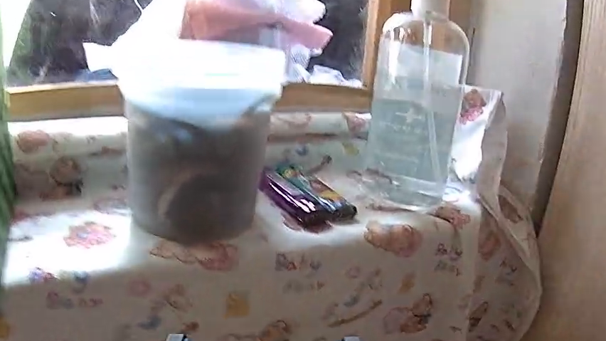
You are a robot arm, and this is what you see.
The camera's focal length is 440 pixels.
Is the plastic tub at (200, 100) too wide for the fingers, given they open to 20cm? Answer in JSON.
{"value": false}
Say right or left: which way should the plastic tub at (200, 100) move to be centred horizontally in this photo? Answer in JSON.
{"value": "right"}
